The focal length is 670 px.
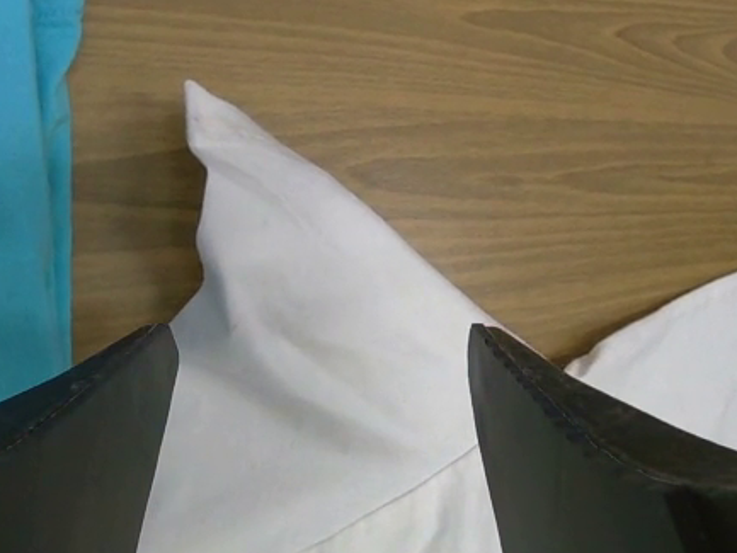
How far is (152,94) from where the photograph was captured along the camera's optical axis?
0.221m

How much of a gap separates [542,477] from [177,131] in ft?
0.572

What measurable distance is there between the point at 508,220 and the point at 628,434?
0.732 feet

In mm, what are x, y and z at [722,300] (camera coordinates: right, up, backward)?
(198, -13, -377)

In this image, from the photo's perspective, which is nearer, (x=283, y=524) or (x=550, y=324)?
(x=283, y=524)

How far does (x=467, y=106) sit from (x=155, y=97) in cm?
13.4

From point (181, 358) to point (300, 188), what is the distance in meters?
0.070

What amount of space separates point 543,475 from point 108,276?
0.162 metres

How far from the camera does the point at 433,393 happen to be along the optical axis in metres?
0.272

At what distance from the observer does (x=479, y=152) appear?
0.961ft

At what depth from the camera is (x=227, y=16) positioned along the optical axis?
0.769 ft

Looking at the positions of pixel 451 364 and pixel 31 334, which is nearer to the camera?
pixel 31 334

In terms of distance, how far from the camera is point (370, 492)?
0.260 m

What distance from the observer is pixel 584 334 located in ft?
1.069

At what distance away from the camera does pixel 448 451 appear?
0.276 meters

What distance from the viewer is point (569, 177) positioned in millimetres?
321

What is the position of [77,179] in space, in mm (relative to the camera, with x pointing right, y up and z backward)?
(-93, 31, -210)

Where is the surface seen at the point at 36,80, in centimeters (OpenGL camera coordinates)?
(-9.5, 5.6, -18.5)

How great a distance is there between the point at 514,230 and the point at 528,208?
0.013 m

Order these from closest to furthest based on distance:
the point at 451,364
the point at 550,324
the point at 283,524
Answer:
the point at 283,524
the point at 451,364
the point at 550,324

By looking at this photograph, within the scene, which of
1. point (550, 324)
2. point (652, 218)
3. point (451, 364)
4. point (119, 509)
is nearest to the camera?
point (119, 509)

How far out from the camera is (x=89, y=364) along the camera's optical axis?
0.115 meters

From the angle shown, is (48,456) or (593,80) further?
(593,80)
